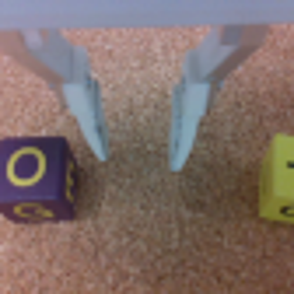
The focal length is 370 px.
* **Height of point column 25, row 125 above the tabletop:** 0cm
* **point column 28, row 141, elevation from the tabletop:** 3cm
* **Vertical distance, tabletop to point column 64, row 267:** 0cm
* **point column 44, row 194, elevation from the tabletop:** 3cm
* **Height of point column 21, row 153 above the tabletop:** 3cm
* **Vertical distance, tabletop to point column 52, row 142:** 3cm
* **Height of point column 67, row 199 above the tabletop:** 2cm
